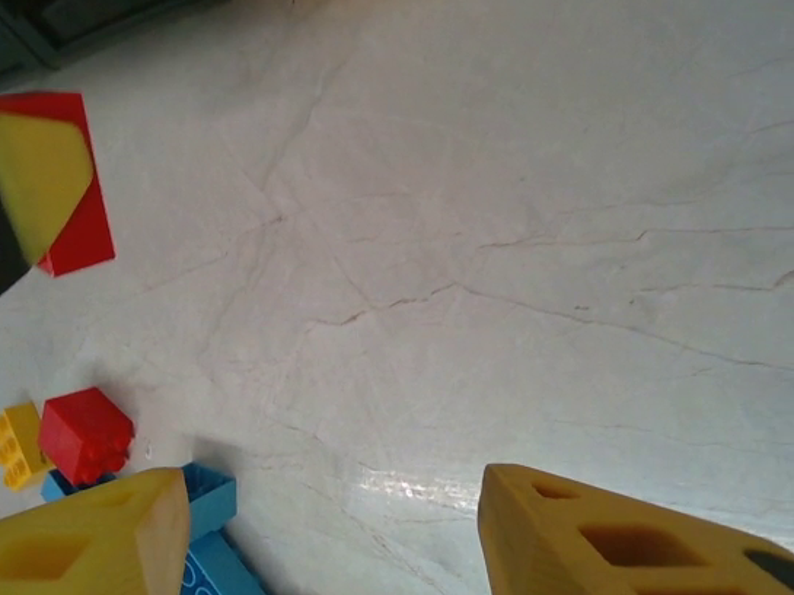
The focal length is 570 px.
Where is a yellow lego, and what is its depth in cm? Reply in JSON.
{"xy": [13, 432], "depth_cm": 36.6}
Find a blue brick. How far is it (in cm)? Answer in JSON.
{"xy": [210, 490], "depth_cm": 26.9}
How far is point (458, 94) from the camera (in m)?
0.196
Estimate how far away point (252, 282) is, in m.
0.259
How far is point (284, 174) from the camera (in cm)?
24.3
